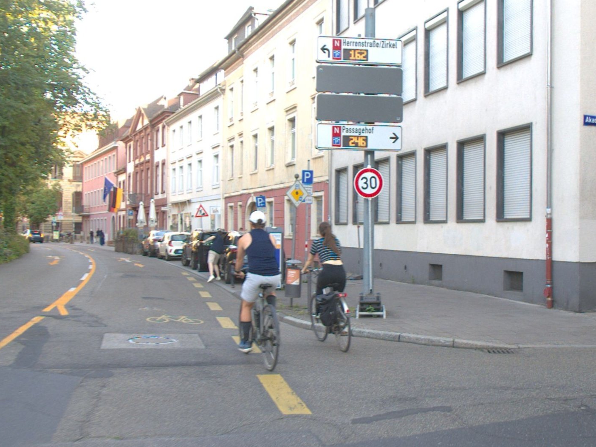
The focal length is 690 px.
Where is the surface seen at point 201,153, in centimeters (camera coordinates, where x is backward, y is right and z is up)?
(-4925, -689, 478)

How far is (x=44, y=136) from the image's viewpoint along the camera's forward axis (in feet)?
125

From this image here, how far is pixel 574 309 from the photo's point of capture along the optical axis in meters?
13.6

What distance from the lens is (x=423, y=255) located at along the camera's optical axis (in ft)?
65.1

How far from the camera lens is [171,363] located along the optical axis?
314 inches

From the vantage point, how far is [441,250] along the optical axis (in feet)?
61.6

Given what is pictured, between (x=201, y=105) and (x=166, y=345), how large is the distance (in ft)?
136

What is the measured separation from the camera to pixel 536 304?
1450cm

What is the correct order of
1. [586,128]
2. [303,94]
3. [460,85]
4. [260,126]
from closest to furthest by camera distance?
[586,128]
[460,85]
[303,94]
[260,126]

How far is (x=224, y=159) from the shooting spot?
4394cm

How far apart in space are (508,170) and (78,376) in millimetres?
11800

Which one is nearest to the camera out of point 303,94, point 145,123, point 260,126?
point 303,94

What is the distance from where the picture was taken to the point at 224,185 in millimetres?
43963

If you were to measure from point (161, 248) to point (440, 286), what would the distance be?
23769 millimetres

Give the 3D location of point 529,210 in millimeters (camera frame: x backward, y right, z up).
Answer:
(-15319, 5211, 272)

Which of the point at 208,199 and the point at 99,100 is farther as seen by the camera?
the point at 208,199

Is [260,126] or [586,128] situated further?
[260,126]

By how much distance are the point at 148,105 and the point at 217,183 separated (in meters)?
24.1

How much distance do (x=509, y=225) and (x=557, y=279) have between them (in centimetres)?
203

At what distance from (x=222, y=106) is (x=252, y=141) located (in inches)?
304

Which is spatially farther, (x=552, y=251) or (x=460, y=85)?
(x=460, y=85)

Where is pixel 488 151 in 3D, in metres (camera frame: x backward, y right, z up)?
(-16.55, 4.62, 1.66)

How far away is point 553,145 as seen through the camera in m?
14.1
